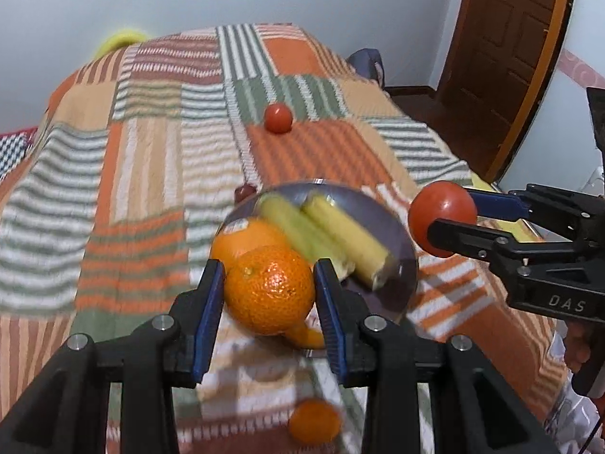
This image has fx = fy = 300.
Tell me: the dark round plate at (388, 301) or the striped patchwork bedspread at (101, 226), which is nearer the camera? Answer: dark round plate
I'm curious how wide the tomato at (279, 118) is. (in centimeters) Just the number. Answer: 4.5
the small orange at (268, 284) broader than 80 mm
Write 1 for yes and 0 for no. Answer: 0
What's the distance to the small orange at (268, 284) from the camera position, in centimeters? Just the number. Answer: 10.1
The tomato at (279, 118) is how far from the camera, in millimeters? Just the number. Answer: 436
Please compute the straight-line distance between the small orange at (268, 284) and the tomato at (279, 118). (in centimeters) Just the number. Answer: 36.6
